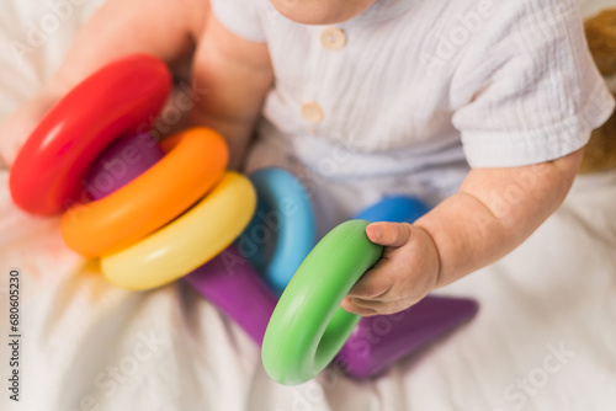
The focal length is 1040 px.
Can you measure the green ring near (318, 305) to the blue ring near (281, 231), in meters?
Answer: roughly 0.148 meters
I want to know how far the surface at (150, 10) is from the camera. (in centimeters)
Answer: Maybe 67.6 centimeters.
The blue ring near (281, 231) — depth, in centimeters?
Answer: 64.8 centimeters or so.
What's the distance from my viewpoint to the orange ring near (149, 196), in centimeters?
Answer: Depth: 58.8 centimeters.
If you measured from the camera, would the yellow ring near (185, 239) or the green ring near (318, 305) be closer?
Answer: The closer one is the green ring.
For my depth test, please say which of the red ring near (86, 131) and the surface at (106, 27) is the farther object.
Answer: Looks like the surface at (106, 27).
